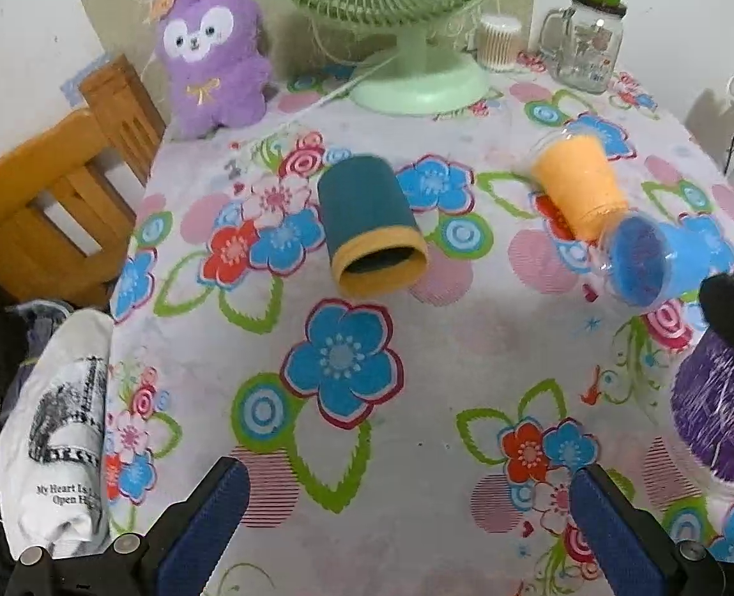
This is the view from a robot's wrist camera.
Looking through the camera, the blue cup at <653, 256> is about 22.6 cm away.
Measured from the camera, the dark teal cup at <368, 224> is 25.8 cm away.
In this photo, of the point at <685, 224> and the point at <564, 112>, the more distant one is the point at <564, 112>.
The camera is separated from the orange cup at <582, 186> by 25.9 cm.
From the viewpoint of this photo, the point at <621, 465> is 20.4 cm away.
